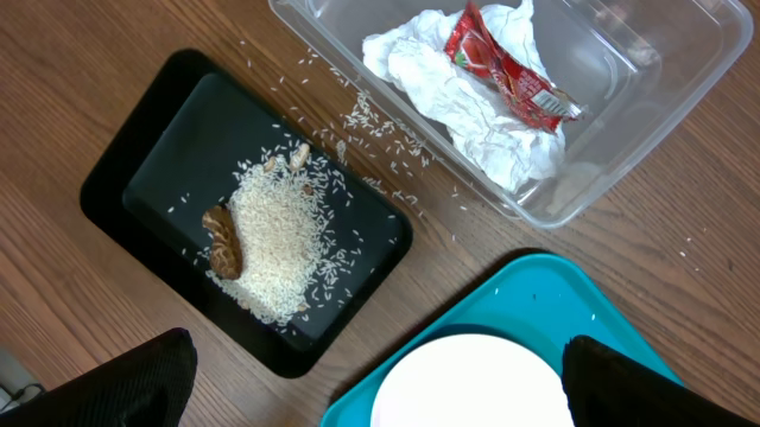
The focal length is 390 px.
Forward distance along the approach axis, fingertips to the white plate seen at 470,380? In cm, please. Roughly 19 cm
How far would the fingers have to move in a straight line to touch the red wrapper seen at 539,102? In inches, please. Roughly 11 in
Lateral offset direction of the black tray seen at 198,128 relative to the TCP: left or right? Left
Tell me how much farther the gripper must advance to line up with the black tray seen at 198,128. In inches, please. Roughly 12 in
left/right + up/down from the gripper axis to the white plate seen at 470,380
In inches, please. Right by 3 in / down by 9 in
